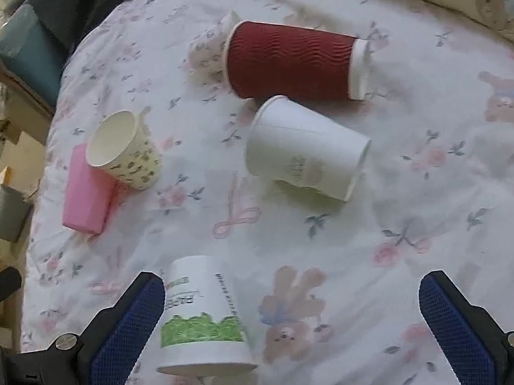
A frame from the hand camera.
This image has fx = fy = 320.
Compute the depth of the red cup at 268,60 in camera coordinates.
=> 11 in
would the white cup at 297,146 be more than 1 in across
Return a boolean.
=> true
From where this photo was taken, how far away is the white cup at 297,146?
=> 9 in
What length does the white cup at 297,146 have?
=> 3 in
depth of the floral sheet at 500,178
=> 8 in
Please compute the straight-line distance between the red cup at 268,60 and the floral sheet at 500,178.
=> 9 in
